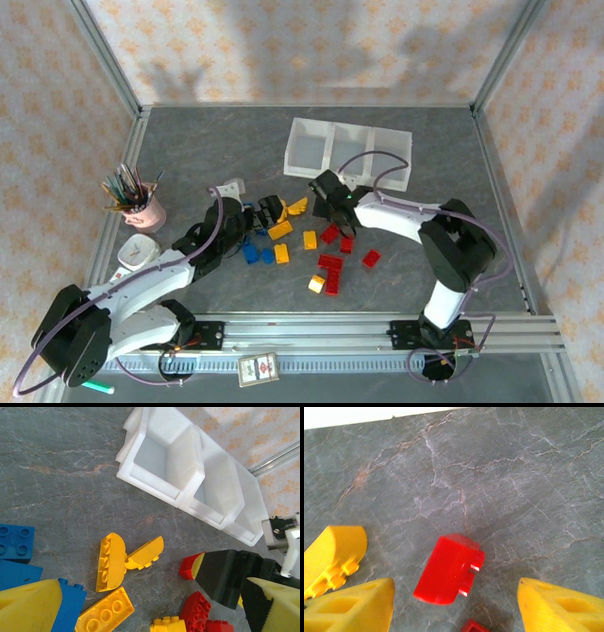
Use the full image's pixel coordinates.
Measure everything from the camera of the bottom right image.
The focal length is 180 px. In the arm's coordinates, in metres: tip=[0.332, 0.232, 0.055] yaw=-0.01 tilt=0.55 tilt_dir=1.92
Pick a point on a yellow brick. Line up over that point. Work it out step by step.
Yellow brick: at (334, 554)
Where the gripper would land: (456, 586)
Gap right in the image ≈ -0.078 m
Gap up in the image ≈ 0.013 m
Image right, in the arm's axes = (cos(yaw), sin(yaw)) = (cos(-0.01), sin(-0.01)) = (1.000, -0.010)
Image up, in the arm's axes = (-sin(yaw), cos(yaw)) = (0.010, 1.000)
Move = gap right · image right + gap up · image up = -0.078 · (1.000, -0.010) + 0.013 · (0.010, 1.000) = (-0.078, 0.014) m
New position = tip + move = (0.332, 0.232) + (-0.078, 0.014) = (0.254, 0.246) m
Distance to move = √((-0.078)² + 0.014²) = 0.079 m
Lined up already (within 0.02 m)? 0.079 ≥ 0.02, so no
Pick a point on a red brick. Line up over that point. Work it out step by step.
Red brick: at (450, 569)
Where the gripper would land: (456, 586)
Gap right in the image ≈ -0.002 m
Gap up in the image ≈ 0.011 m
Image right, in the arm's axes = (cos(yaw), sin(yaw)) = (cos(-0.01), sin(-0.01)) = (1.000, -0.010)
Image up, in the arm's axes = (-sin(yaw), cos(yaw)) = (0.010, 1.000)
Move = gap right · image right + gap up · image up = -0.002 · (1.000, -0.010) + 0.011 · (0.010, 1.000) = (-0.002, 0.011) m
New position = tip + move = (0.332, 0.232) + (-0.002, 0.011) = (0.330, 0.243) m
Distance to move = √((-0.002)² + 0.011²) = 0.011 m
Lined up already (within 0.02 m)? 0.011 < 0.02, so yes
